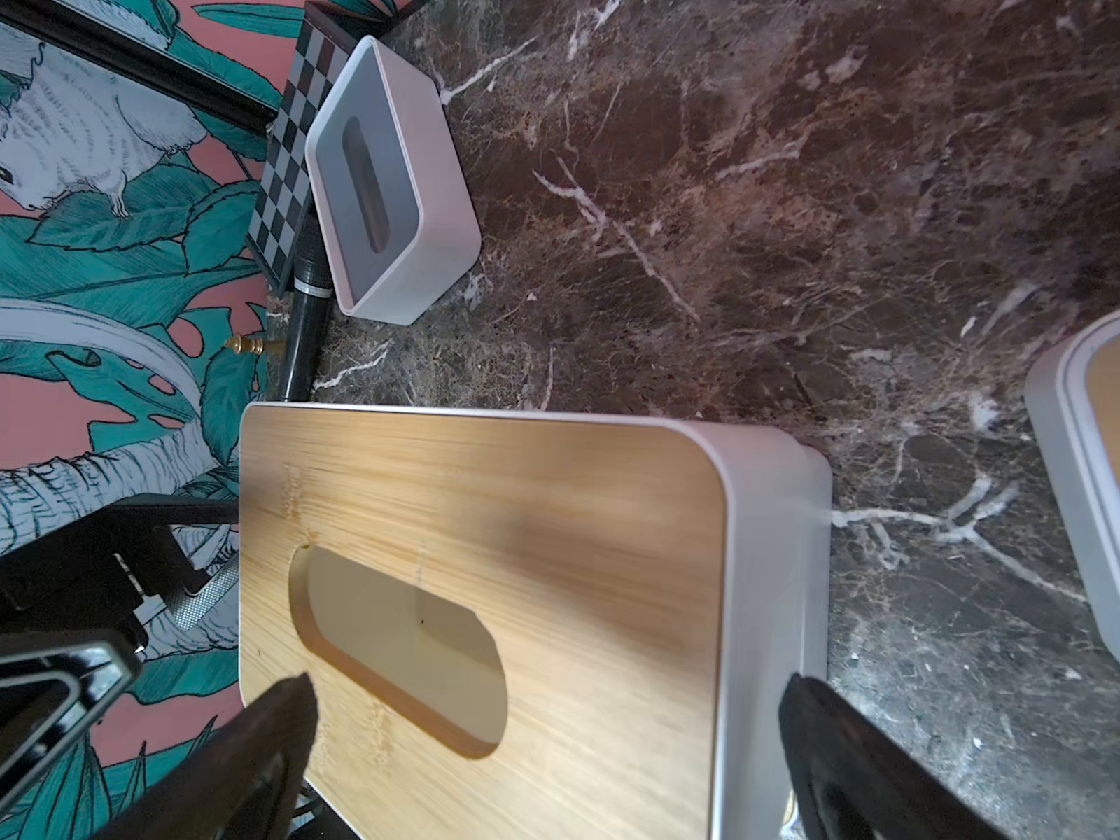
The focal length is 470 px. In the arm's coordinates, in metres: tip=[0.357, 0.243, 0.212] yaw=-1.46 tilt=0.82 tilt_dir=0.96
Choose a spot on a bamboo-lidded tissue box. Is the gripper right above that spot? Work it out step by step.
Bamboo-lidded tissue box: at (542, 593)
Going straight down, the gripper lands at: (568, 686)
Offset right in the picture ≈ -0.006 m
Offset up in the picture ≈ 0.018 m
Picture right, in the arm's axes = (cos(yaw), sin(yaw)) = (cos(-1.46), sin(-1.46)) = (0.111, -0.994)
Picture up, in the arm's axes = (-sin(yaw), cos(yaw)) = (0.994, 0.111)
Move = offset right · picture right + offset up · picture up = -0.006 · (0.111, -0.994) + 0.018 · (0.994, 0.111) = (0.017, 0.008) m
Goal = tip + move = (0.357, 0.243) + (0.017, 0.008) = (0.374, 0.251) m
Length of the move = √(0.017² + 0.008²) = 0.019 m
Lined up (within 0.02 m)? 0.019 < 0.02, so yes
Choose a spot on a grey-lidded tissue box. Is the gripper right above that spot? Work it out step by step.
Grey-lidded tissue box: at (383, 167)
Going straight down, the gripper lands at: (568, 686)
Offset right in the picture ≈ -0.267 m
Offset up in the picture ≈ 0.255 m
Picture right, in the arm's axes = (cos(yaw), sin(yaw)) = (cos(-1.46), sin(-1.46)) = (0.111, -0.994)
Picture up, in the arm's axes = (-sin(yaw), cos(yaw)) = (0.994, 0.111)
Move = offset right · picture right + offset up · picture up = -0.267 · (0.111, -0.994) + 0.255 · (0.994, 0.111) = (0.224, 0.294) m
Goal = tip + move = (0.357, 0.243) + (0.224, 0.294) = (0.581, 0.537) m
Length of the move = √(0.224² + 0.294²) = 0.370 m
Lined up (within 0.02 m)? 0.370 ≥ 0.02, so no
